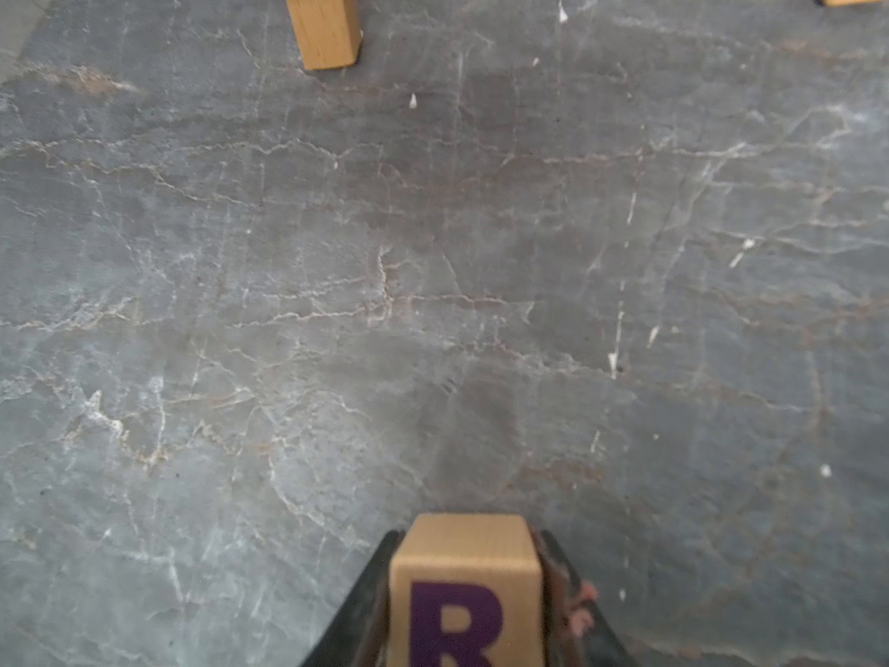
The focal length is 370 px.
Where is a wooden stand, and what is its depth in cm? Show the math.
Location: (315, 33)
Edge pixels: (295, 34), (360, 34)
Apparent size = 360 − 295 = 65 px
Actual size ≈ 2.0 cm
Distance = focal length × actual size ÷ apparent size = 370 × 2.0 ÷ 65 = 11.4 cm
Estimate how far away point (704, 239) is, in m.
0.10
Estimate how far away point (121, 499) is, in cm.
12.2
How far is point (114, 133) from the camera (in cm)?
14.5
